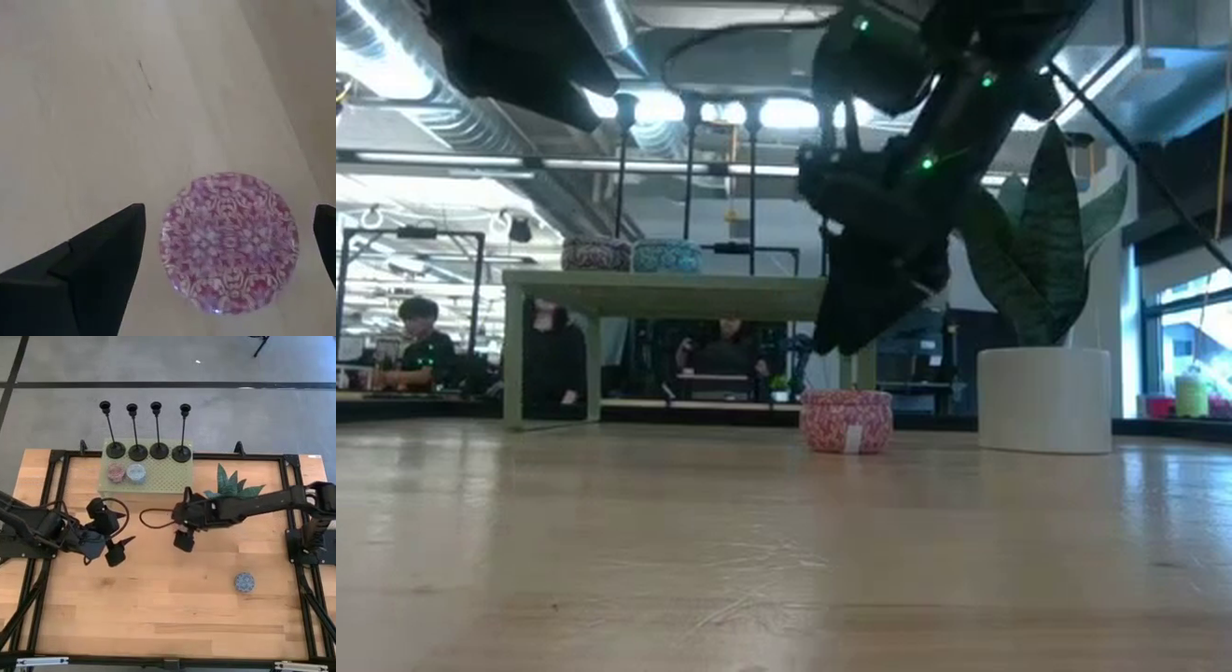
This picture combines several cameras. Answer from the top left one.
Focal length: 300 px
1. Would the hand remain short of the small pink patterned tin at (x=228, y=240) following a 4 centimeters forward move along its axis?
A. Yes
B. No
B.
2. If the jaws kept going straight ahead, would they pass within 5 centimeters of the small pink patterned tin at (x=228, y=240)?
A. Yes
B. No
A.
